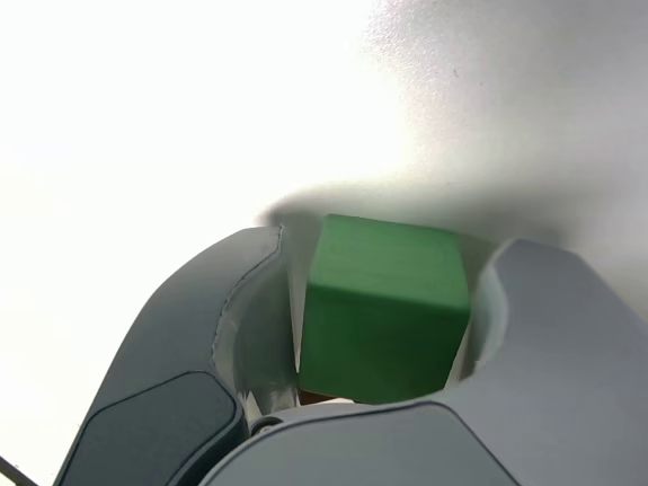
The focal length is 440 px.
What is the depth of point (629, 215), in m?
0.121
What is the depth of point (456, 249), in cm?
12.2
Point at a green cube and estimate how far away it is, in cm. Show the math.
Position in the image: (383, 308)
Edges: (306, 302), (466, 326)
Size in pixels = √((466 − 306)² + (326 − 302)²) = 162 px
Real size ≈ 3.8 cm
Depth = focal length × real size ÷ size in pixels = 440 × 3.8 ÷ 162 = 10.3 cm
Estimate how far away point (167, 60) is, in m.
0.124
